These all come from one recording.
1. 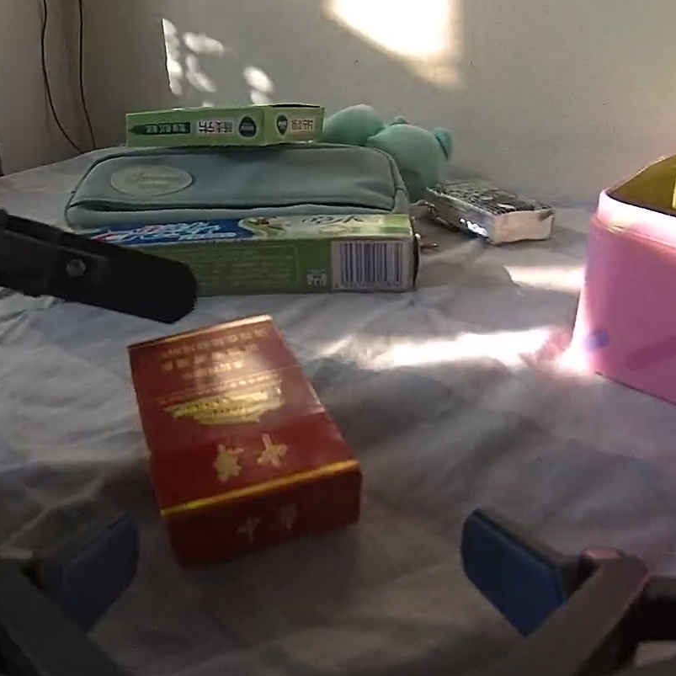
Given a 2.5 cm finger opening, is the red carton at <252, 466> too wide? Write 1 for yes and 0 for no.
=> 1
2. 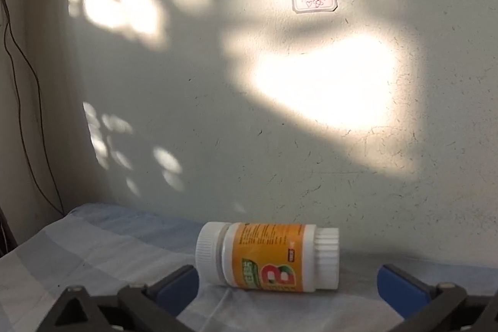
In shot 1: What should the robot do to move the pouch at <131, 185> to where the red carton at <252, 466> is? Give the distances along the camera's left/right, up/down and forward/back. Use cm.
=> Right: 10.6 cm, down: 15.5 cm and back: 23.2 cm.
